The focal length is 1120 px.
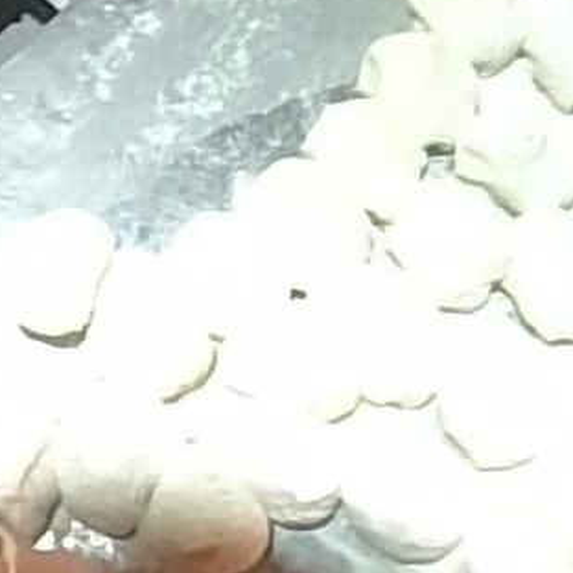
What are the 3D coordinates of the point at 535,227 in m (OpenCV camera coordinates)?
(0.108, -0.026, 0.492)

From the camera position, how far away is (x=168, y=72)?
51.4cm

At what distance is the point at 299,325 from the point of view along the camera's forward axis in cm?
47.4

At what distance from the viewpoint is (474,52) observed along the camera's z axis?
0.509 meters

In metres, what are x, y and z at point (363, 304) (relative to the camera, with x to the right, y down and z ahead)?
(0.033, 0.008, 0.480)

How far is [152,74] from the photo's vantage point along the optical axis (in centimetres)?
51.3

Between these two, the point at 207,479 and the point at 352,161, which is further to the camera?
the point at 352,161

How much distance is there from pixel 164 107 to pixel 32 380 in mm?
141

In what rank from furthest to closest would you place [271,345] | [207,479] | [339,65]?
[339,65] → [271,345] → [207,479]

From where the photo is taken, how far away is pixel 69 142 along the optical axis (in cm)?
50.4

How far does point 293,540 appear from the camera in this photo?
460 millimetres

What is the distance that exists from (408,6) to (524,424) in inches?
7.95

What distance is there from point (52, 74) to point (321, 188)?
0.444 feet

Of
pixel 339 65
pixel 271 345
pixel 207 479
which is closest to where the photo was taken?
pixel 207 479

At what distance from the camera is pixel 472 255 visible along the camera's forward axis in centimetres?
48.8

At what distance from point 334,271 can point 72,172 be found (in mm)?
126

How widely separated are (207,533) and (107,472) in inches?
1.76

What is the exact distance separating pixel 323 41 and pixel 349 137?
2.42 inches

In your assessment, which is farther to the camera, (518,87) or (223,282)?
(518,87)

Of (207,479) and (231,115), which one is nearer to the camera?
(207,479)

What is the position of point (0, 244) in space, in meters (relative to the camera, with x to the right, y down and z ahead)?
(-0.122, -0.018, 0.477)

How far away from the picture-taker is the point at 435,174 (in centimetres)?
49.8

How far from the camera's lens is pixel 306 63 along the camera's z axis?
0.522m
